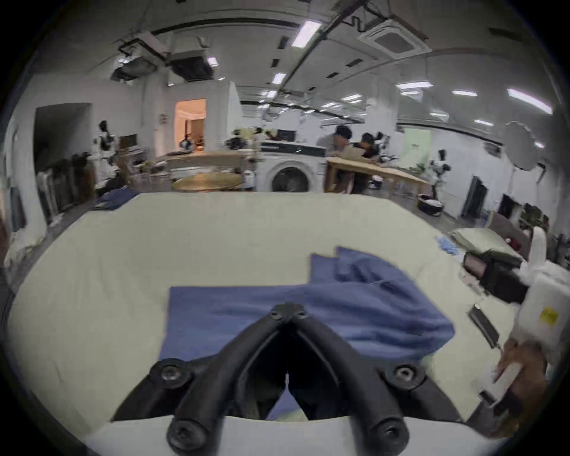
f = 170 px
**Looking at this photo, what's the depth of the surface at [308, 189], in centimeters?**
That's 148.2 centimeters.

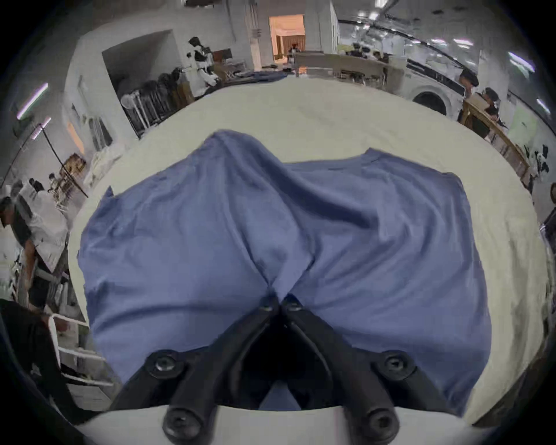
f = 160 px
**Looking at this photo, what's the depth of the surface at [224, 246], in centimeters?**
That's 16.3 centimeters.

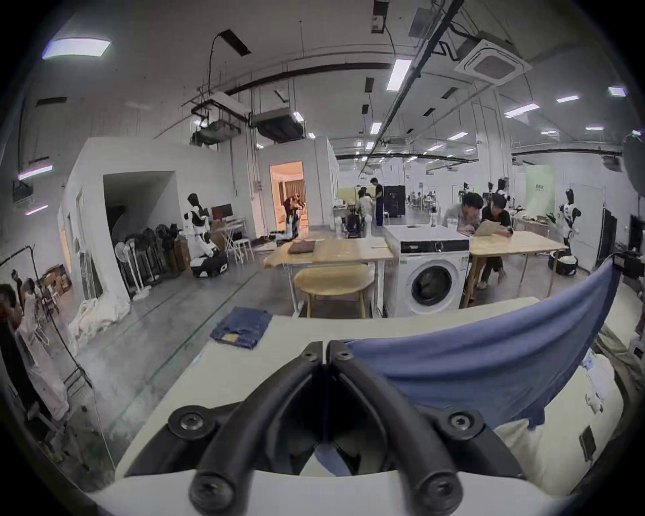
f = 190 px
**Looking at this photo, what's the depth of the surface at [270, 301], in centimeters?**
That's 223.7 centimeters.

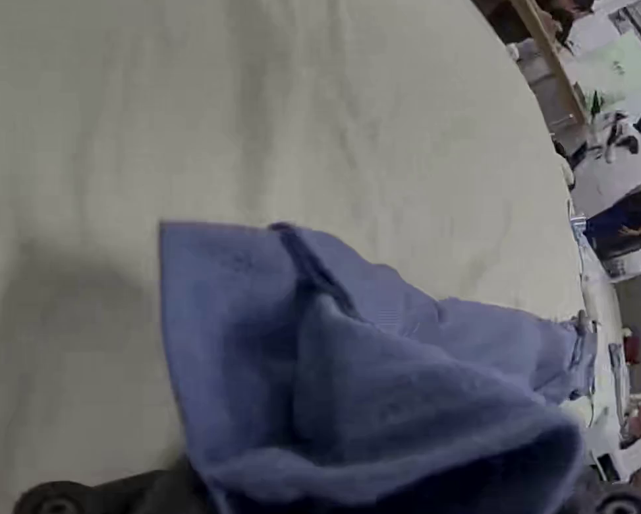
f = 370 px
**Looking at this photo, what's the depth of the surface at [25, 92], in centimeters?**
That's 10.1 centimeters.

